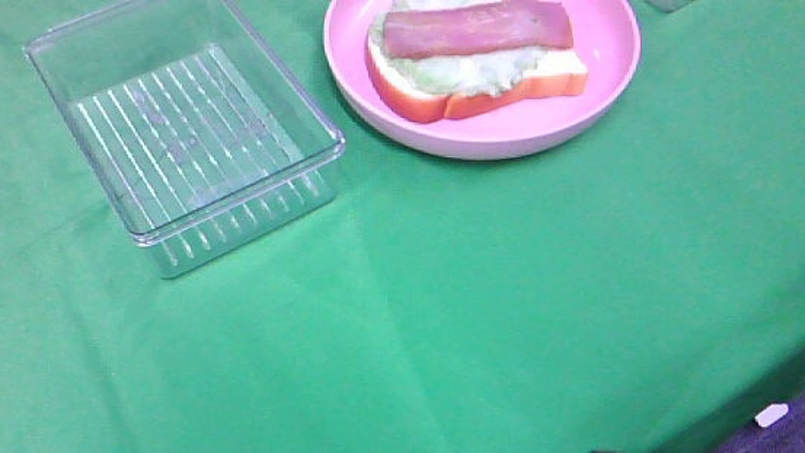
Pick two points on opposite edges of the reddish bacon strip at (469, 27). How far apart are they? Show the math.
Physical size ≈ 12.5 cm
Edges: (384, 33), (570, 22)
Size in the image = √((570 - 384)² + (33 - 22)²) = 186 px
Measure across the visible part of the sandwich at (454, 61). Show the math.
Physical size ≈ 14.3 cm
Edges: (366, 61), (581, 61)
Size in the image = 581 - 366 = 215 px
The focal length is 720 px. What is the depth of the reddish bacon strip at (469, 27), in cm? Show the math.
Depth = focal length · physical size / size in the image = 720 · 12.5 / 186 = 48.4 cm
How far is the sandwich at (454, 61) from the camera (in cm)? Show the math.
Depth = focal length · physical size / size in the image = 720 · 14.3 / 215 = 47.9 cm
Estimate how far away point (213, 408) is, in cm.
38.5
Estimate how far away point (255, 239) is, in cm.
44.2
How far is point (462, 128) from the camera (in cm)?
47.7
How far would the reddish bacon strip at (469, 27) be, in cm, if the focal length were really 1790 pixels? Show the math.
Depth = focal length · physical size / size in the image = 1790 · 12.5 / 186 = 120.3 cm
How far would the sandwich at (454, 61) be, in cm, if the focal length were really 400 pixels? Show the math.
Depth = focal length · physical size / size in the image = 400 · 14.3 / 215 = 26.6 cm
